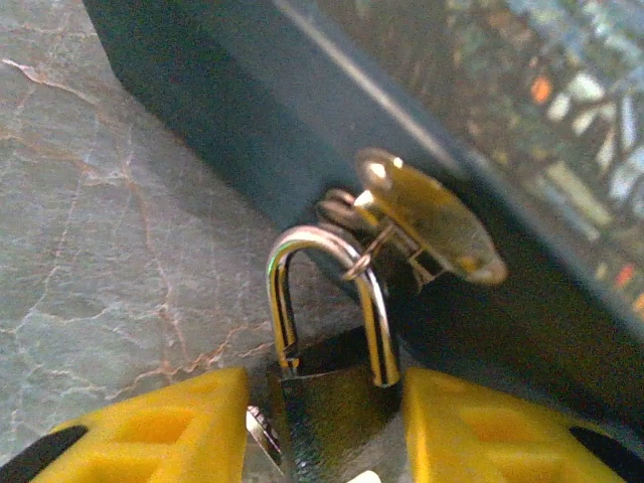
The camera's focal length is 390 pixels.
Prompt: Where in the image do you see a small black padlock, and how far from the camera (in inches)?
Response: (337, 413), 3 in

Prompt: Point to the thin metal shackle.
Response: (327, 292)

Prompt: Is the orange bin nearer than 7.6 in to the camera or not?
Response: not in the image

